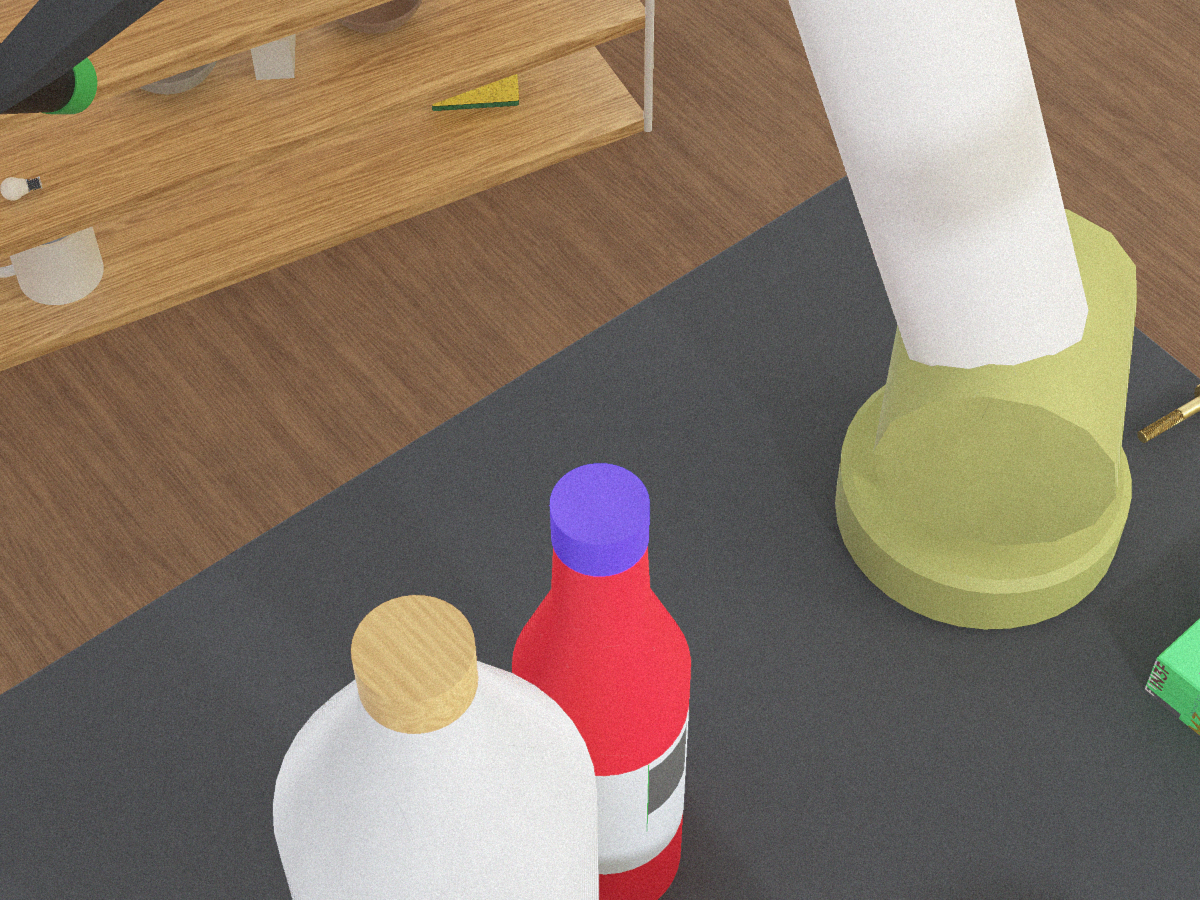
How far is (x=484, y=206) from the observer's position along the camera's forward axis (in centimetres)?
207.7

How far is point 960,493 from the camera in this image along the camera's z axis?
0.824 meters

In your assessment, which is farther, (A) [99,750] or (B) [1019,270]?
(A) [99,750]

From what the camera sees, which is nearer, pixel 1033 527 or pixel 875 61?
pixel 875 61

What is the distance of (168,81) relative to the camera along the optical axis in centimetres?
195.9

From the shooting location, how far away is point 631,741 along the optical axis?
2.288 feet

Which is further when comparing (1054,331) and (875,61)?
(1054,331)

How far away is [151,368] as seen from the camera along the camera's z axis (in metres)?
1.958

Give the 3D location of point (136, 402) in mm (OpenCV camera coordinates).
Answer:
(-421, -43, 1935)

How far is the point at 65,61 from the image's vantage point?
815mm

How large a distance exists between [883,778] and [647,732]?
0.579 ft

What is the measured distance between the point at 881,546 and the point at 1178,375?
18.8 centimetres

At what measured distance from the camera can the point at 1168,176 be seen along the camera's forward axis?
82.50 inches

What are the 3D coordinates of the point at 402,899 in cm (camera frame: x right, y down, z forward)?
(-5.1, 11.5, 54.5)

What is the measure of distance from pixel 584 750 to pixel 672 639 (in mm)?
118

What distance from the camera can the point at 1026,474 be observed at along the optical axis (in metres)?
0.805

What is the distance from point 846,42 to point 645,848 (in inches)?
11.56
